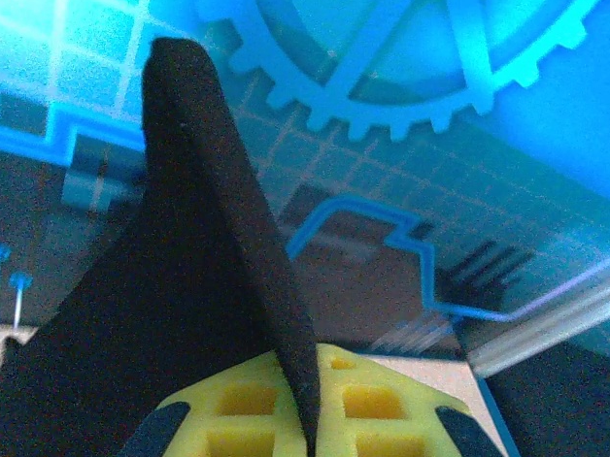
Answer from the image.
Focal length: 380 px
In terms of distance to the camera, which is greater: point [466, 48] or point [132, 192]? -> point [132, 192]
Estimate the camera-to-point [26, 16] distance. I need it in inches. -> approximately 7.9 inches
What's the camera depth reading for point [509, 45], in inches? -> approximately 10.5 inches
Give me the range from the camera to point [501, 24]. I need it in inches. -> approximately 10.0 inches
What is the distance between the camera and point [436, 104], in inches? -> approximately 11.5 inches
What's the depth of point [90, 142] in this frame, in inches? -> approximately 10.4 inches
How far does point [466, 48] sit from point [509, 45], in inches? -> approximately 1.3 inches
